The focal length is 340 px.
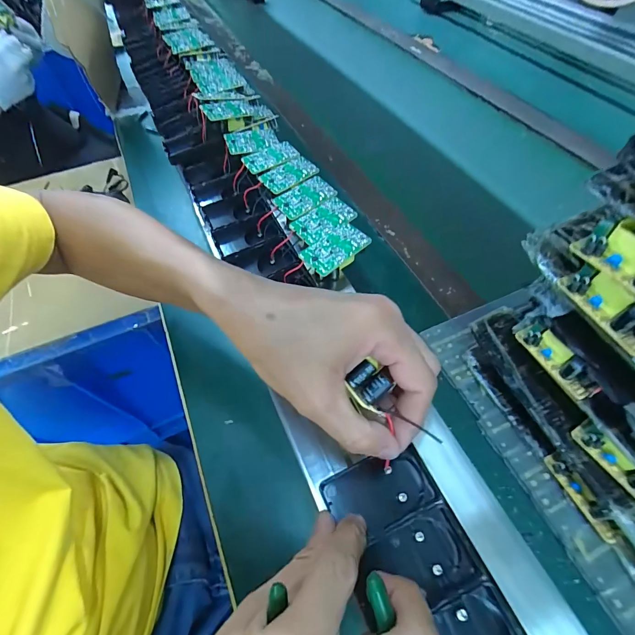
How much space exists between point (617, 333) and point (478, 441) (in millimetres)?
148

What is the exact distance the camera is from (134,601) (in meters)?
0.315

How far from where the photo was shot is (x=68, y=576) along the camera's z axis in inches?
10.71

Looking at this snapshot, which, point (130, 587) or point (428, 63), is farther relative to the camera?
point (428, 63)

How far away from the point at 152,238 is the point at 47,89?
1100 mm

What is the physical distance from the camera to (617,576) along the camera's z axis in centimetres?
24.0

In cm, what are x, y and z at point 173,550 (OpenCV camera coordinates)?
(-15.3, 24.8, 36.0)

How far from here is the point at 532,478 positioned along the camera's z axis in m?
0.278

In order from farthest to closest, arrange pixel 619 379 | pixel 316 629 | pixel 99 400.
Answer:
pixel 99 400 > pixel 619 379 > pixel 316 629

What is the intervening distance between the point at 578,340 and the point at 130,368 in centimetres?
53.9

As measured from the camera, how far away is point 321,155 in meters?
0.556

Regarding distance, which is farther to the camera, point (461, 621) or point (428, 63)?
point (428, 63)

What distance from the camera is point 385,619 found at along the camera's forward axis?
0.494 ft

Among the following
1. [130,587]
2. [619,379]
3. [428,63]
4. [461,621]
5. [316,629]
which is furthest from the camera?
[428,63]

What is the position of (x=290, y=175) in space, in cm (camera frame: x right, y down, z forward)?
(-3.1, -16.3, 38.9)

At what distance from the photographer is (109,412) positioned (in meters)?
0.570

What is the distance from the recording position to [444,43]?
0.733m

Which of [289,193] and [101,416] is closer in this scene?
[289,193]

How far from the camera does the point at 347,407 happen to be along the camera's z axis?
192 millimetres

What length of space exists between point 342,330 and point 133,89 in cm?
83.9

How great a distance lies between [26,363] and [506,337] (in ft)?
1.726

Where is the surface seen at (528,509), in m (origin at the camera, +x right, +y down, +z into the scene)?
(0.172, 0.156, 0.276)

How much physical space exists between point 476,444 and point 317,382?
206mm
